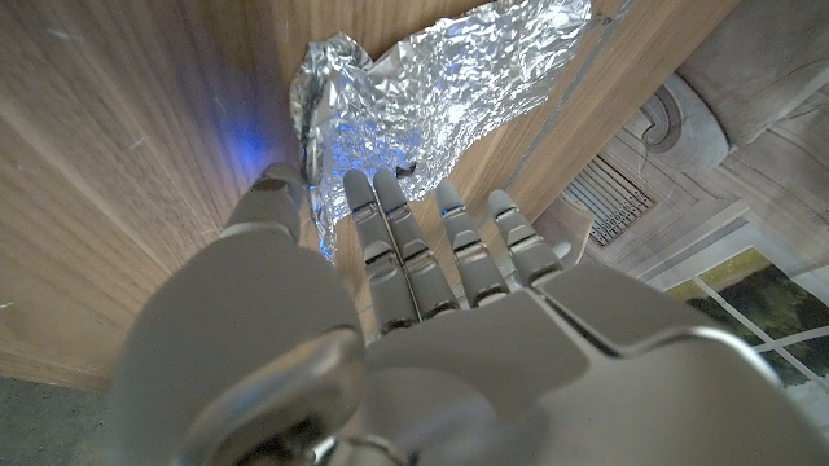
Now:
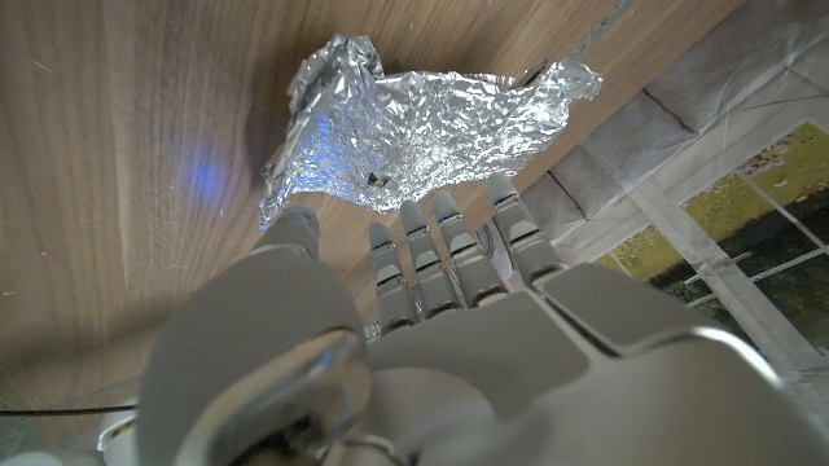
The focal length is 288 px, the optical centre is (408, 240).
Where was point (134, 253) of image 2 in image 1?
[131, 217]
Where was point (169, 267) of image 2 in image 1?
[206, 234]
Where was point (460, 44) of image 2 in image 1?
out of view
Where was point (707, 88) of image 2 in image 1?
out of view
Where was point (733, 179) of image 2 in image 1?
out of view
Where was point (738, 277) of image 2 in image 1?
out of view
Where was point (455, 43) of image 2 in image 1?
out of view
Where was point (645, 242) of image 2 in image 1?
out of view
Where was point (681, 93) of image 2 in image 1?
out of view
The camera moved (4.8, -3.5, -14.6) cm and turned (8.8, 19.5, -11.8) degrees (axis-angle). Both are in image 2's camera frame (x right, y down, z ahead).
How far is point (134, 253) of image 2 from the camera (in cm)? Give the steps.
In image 1: (131, 217)
Lens distortion: small
Corrected for the turn = (131, 217) rotated by (-8.8, -19.5, 11.8) degrees = (-137, 160)
Disparity in x = -137 - 134 = -271 px
Pixels from centre = -137 - 408 = -545 px
Depth = (focal length * move right - pixels from centre * move ahead) / disparity = (288 * 4.8 - (-545) * (-14.6)) / (-271) = (1382.4 - 7957) / (-271) = -6574.6 / (-271) = 24.3 cm
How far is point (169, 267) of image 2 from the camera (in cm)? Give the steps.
In image 1: (206, 234)
Lens distortion: small
Corrected for the turn = (206, 234) rotated by (-8.8, -19.5, 11.8) degrees = (9, 214)
Disparity in x = 9 - 169 = -160 px
Pixels from centre = 9 - 408 = -399 px
Depth = (focal length * move right - pixels from centre * move ahead) / disparity = (288 * 4.8 - (-399) * (-14.6)) / (-160) = (1382.4 - 5825.4) / (-160) = -4443 / (-160) = 27.8 cm
